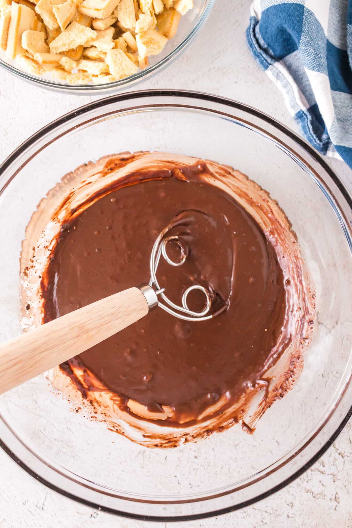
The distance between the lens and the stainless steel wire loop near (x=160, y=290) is 15.1 inches.
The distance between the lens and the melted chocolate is 16.2 inches.
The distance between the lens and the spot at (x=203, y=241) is 16.2 inches.
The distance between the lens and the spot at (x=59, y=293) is 16.7 inches.
